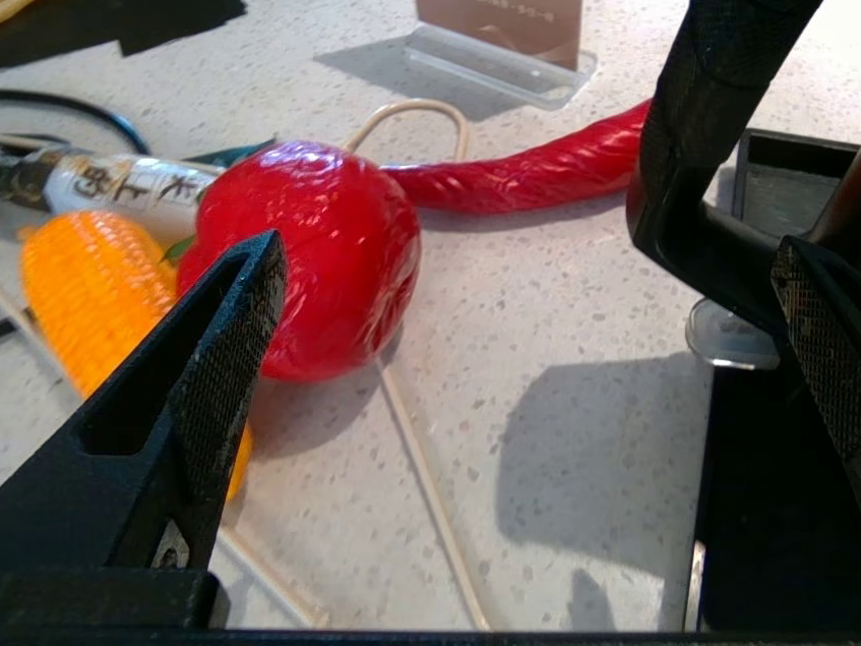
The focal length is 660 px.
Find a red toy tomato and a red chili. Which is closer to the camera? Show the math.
Red toy tomato: at (314, 253), depth ≈ 18.8 cm
Red chili: at (527, 173), depth ≈ 27.2 cm
Depths: 18.8 < 27.2
Answer: red toy tomato
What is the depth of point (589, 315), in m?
0.258
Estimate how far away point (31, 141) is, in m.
0.311
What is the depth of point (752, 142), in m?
0.287
